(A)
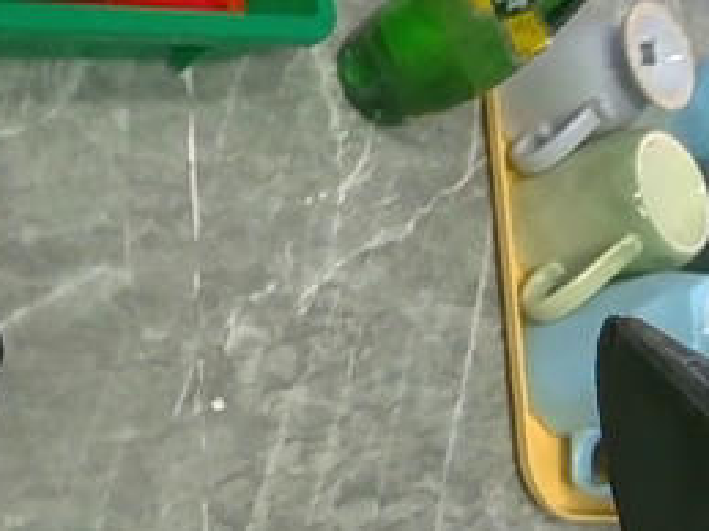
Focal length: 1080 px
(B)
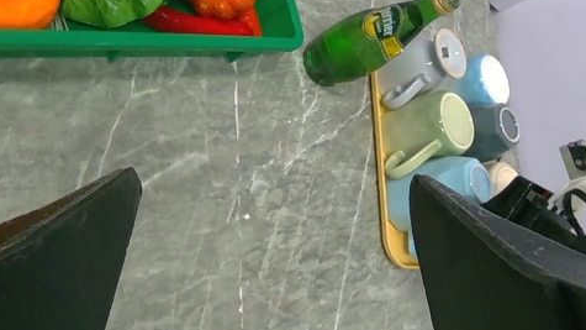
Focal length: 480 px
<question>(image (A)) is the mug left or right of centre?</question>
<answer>right</answer>
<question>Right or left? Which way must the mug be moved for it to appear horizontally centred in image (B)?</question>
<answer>left</answer>
